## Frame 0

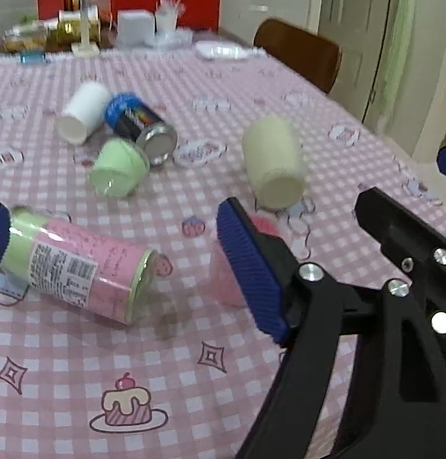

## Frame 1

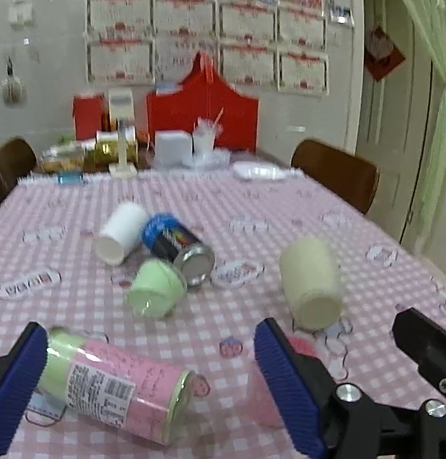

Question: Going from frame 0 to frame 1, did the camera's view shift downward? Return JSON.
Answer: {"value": "no"}

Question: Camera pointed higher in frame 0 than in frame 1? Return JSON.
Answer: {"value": "no"}

